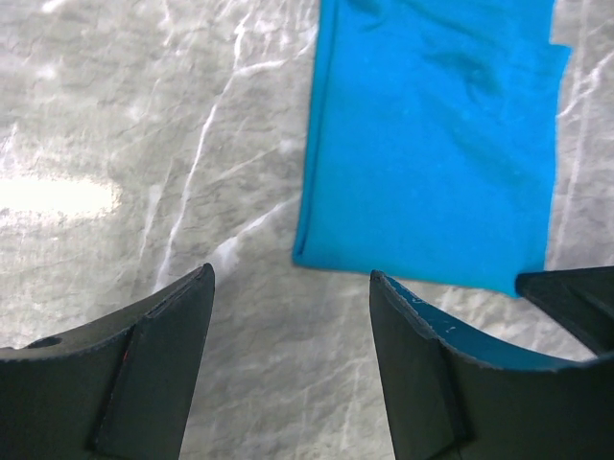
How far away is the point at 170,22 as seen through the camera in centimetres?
18.0

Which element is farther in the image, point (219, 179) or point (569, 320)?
point (569, 320)

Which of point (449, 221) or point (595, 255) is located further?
point (595, 255)

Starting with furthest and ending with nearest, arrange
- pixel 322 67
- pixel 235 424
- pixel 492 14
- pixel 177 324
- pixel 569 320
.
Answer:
pixel 492 14, pixel 569 320, pixel 322 67, pixel 235 424, pixel 177 324

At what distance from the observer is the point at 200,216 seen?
183 mm

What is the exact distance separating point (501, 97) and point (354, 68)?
0.12m

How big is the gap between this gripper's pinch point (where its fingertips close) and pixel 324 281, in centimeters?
6.6

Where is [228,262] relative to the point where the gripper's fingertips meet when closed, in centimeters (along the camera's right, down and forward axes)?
(-3.3, -0.3, 4.0)

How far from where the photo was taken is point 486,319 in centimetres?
27.0

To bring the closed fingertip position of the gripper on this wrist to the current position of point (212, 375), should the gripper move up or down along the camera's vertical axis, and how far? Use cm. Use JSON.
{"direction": "down", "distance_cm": 5.2}

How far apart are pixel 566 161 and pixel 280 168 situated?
0.27 m

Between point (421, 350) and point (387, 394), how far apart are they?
4.4 centimetres

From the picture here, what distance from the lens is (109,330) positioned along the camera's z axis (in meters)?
0.08

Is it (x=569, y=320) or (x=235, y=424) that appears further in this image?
(x=569, y=320)

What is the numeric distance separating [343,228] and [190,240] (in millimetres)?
84

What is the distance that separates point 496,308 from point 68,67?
0.976 ft

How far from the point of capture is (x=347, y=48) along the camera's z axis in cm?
21.8

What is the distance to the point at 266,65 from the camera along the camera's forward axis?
0.20 meters

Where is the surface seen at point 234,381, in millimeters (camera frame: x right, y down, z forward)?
(-36, 75, 188)

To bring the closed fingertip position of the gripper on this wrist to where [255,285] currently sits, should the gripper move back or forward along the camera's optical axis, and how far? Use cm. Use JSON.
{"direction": "forward", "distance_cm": 4.5}

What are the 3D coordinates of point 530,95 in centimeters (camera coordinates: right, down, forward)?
(16.7, -10.2, 27.6)

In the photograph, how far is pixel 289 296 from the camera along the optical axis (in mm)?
203

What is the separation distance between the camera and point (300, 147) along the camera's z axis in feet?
0.69

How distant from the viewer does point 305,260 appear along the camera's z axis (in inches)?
8.09

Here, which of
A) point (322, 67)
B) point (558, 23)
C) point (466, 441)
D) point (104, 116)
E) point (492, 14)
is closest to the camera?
point (466, 441)

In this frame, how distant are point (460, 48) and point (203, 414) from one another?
27.3 centimetres

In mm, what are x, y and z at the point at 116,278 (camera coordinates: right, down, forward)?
(-84, 20, 166)
